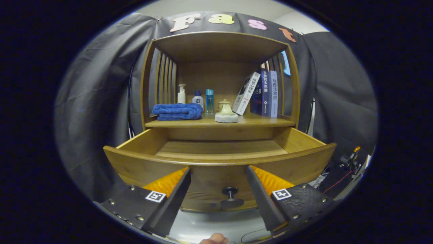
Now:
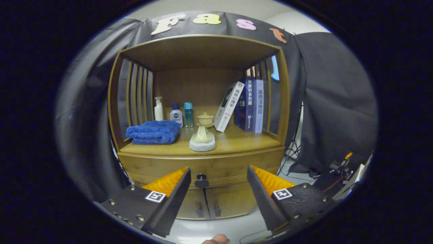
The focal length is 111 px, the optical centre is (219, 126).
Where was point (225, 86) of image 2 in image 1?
[242, 78]
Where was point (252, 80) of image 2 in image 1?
[267, 71]
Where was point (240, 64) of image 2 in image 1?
[255, 59]
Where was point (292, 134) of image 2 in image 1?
[304, 128]
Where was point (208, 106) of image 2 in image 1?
[226, 94]
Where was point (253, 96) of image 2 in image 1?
[268, 84]
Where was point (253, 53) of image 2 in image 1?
[265, 48]
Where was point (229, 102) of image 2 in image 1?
[247, 89]
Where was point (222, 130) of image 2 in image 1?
[241, 114]
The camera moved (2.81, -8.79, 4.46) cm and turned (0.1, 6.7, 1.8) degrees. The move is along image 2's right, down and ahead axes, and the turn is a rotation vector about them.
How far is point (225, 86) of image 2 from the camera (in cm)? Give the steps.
Match in image 1: (242, 78)
Lens distortion: too large to triangulate
Depth ≈ 59.1 cm
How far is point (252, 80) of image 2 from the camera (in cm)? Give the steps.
Match in image 1: (267, 71)
Lens distortion: too large to triangulate
Depth ≈ 42.3 cm
